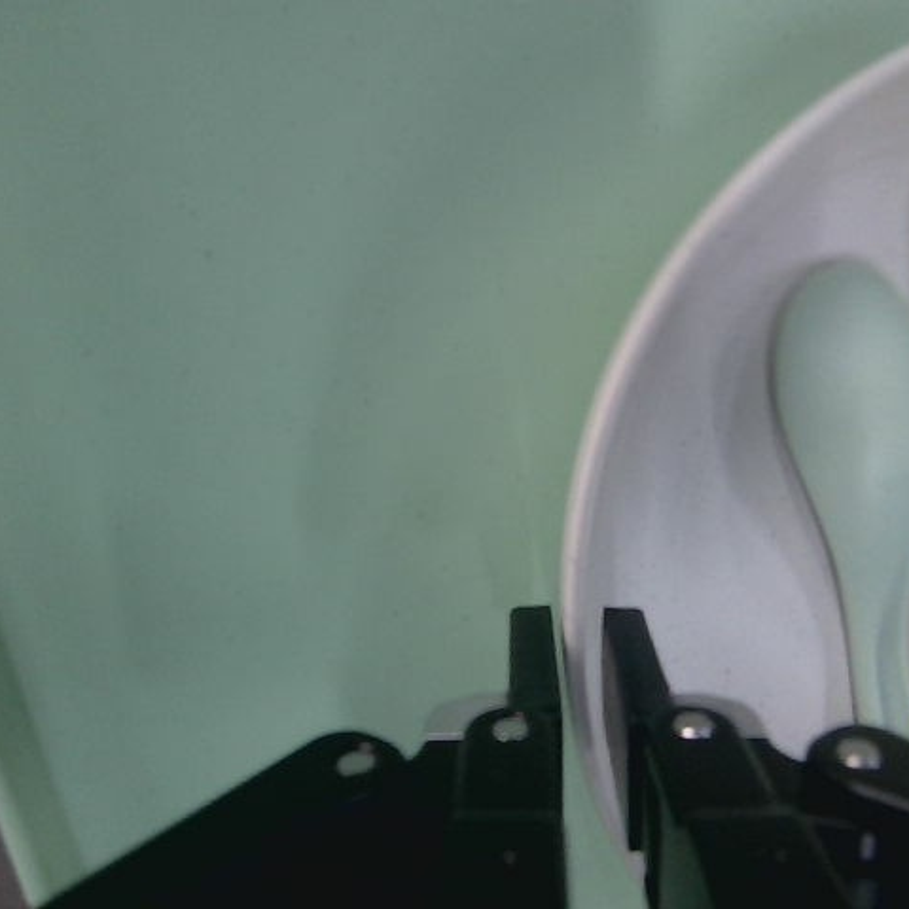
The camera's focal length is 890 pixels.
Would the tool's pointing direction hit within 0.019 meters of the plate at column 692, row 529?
No
